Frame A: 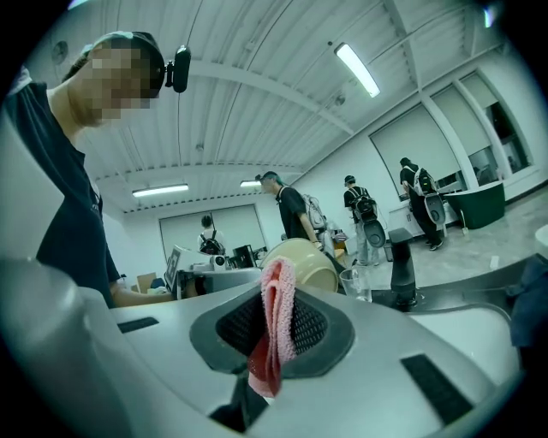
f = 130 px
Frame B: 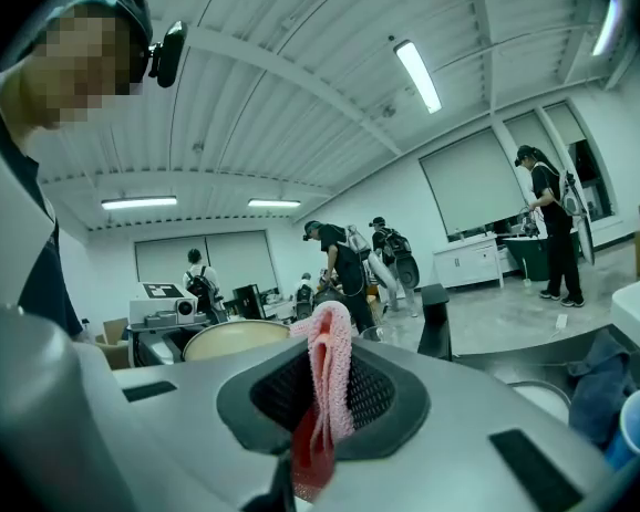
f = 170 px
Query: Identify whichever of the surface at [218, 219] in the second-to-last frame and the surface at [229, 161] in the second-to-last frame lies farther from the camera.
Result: surface at [218, 219] in the second-to-last frame
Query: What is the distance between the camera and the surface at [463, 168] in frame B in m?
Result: 2.25
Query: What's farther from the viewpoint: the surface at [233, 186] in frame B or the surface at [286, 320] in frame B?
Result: surface at [286, 320] in frame B
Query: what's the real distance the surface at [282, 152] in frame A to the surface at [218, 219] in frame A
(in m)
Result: 3.07
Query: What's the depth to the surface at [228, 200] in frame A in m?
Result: 4.57
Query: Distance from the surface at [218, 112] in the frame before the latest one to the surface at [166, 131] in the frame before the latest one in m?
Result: 0.83
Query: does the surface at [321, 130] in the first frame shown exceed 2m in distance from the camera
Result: yes
